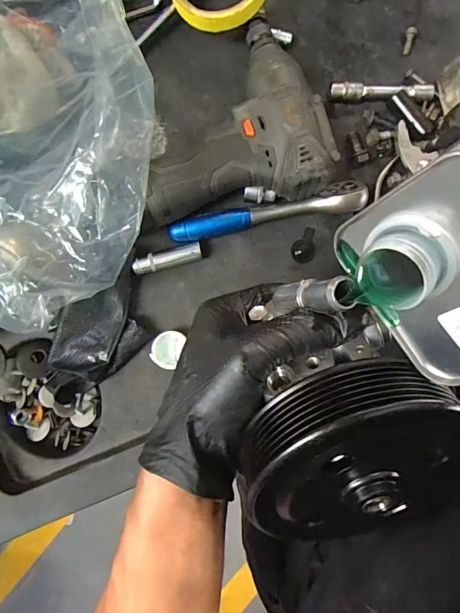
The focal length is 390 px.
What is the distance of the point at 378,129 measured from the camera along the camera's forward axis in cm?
36.4

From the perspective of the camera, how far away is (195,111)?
0.369m

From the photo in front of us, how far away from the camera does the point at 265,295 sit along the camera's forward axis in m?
0.255

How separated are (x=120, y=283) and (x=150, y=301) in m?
0.032

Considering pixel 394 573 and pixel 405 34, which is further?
pixel 405 34

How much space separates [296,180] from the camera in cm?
31.6

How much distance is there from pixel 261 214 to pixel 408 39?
0.213 meters

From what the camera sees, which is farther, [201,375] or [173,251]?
[173,251]

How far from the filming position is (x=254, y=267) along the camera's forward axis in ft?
1.226

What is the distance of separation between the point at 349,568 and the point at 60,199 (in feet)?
1.035

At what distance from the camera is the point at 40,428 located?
386mm

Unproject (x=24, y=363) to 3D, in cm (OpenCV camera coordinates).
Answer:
(-19.9, 5.6, 38.3)

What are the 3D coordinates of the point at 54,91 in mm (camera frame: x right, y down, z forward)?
(-140, -172, 315)

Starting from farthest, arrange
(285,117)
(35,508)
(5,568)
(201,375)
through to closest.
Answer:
1. (5,568)
2. (35,508)
3. (285,117)
4. (201,375)

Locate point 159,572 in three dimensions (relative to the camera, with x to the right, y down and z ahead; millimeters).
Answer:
(-38, 143, 212)

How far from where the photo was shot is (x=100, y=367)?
0.355m

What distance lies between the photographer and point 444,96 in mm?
353

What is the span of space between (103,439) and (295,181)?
0.292m

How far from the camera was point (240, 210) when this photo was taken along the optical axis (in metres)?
0.352

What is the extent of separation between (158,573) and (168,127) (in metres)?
0.349

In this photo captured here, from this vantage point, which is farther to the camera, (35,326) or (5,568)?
(5,568)

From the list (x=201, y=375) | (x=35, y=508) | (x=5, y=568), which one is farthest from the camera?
(x=5, y=568)

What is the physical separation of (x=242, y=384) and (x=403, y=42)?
368 millimetres
